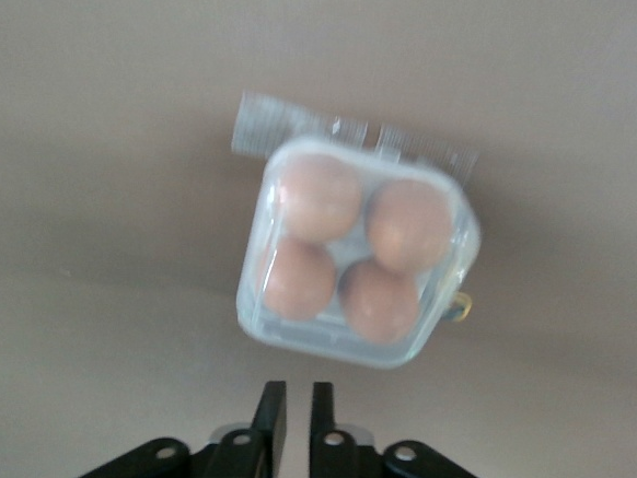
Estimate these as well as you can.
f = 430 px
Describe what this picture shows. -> A clear plastic pack holding four brown eggs sits on a plain beige-grey surface, with the black jaws of a gripper at the bottom edge.
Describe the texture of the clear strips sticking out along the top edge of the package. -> Fine parallel ridges
In this picture, how far from the camera is the box @ (356, 254) in metres? Just the number. -> 0.223
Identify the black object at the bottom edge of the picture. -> It is a gripper with two black jaws.
